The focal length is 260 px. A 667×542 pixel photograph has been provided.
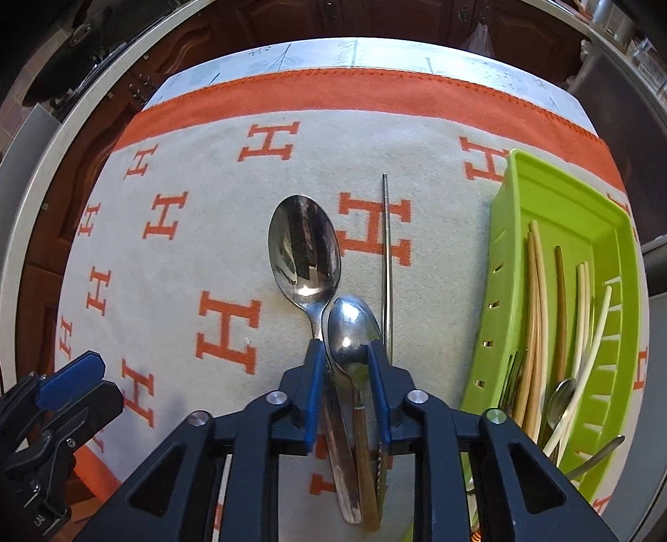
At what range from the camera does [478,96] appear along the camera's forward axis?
0.182 m

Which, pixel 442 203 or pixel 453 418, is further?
pixel 442 203

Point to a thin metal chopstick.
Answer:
[387, 265]

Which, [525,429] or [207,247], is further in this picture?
[207,247]

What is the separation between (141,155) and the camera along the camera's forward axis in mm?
224

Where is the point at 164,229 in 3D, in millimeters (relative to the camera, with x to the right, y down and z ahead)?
(-141, -36, 183)

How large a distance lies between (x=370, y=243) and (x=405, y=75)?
0.191 m

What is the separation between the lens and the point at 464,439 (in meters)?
0.059

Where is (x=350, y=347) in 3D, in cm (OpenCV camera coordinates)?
(0.9, 4.0, 13.2)

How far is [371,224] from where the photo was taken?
158mm

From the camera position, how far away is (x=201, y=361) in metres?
0.149

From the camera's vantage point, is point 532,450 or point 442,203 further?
point 442,203

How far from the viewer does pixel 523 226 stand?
0.463 ft

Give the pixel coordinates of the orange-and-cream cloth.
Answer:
(232, 231)

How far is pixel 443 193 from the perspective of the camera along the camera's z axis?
15.7 centimetres

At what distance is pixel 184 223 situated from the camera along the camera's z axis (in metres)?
0.180

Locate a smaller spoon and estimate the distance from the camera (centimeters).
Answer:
[352, 328], 13.6 centimeters

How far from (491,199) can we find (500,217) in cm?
3.5

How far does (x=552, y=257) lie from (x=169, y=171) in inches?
13.02

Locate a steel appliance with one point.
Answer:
(620, 87)

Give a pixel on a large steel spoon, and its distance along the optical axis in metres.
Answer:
(304, 254), 0.138 metres

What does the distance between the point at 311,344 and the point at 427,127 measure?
0.181 metres

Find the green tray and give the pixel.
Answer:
[604,231]
